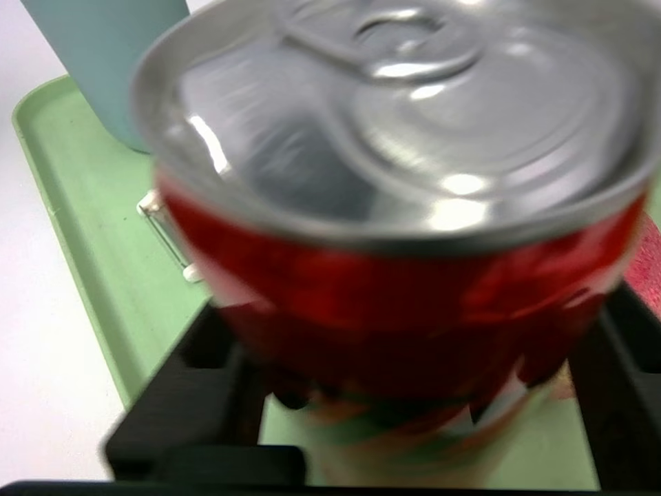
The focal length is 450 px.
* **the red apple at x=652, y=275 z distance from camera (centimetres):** 13.5
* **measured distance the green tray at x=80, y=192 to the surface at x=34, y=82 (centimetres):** 14.3
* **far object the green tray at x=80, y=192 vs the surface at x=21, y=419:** green tray at x=80, y=192
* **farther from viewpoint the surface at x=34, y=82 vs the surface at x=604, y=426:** surface at x=34, y=82
